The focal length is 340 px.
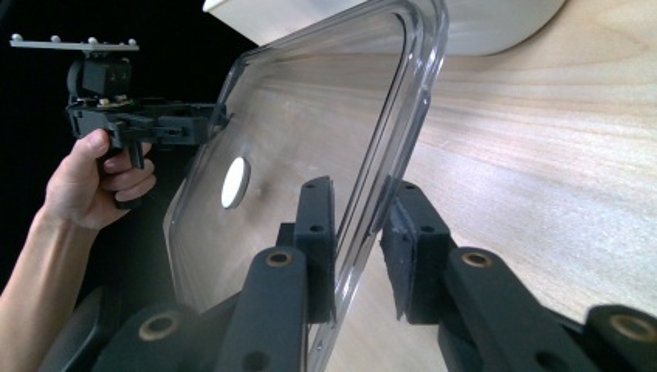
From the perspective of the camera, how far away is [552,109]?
112mm

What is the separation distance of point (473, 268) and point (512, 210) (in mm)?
52

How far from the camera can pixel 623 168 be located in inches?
3.58

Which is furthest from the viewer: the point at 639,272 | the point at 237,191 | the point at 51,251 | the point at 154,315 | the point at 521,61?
the point at 51,251

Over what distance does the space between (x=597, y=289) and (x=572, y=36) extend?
8.6cm

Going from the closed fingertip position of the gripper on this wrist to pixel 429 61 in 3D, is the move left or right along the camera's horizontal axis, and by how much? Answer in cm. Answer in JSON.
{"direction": "right", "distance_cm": 2.2}

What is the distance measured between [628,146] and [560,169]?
0.055 feet

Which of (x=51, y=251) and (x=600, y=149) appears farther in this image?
(x=51, y=251)

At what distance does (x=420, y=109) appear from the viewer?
0.097 metres

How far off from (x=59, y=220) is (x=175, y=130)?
15.9 cm

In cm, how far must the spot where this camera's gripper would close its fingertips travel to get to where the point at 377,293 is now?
4.2

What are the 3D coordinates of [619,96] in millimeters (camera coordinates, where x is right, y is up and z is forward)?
(86, 26, 99)

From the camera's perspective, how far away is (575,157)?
10.1cm

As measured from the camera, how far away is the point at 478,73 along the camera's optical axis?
139 mm

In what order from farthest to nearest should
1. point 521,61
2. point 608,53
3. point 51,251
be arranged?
1. point 51,251
2. point 521,61
3. point 608,53

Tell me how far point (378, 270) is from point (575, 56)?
10.3 cm

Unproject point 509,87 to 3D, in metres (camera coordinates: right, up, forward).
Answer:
(0.068, 0.037, 0.126)

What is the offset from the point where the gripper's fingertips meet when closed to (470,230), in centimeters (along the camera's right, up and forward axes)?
(4.0, -0.9, 0.4)

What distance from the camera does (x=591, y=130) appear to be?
0.330ft

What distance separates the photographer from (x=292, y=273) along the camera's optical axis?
0.215ft

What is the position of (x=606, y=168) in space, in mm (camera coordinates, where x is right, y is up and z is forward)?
(79, 5, 94)

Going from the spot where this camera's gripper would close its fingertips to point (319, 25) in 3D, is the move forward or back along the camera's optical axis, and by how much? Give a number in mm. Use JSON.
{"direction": "forward", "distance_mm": 86}

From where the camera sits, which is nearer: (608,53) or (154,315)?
(154,315)

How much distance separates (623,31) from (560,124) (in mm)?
34

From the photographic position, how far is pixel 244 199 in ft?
0.854

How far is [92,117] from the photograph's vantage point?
0.996ft

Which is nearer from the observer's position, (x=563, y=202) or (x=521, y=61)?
(x=563, y=202)
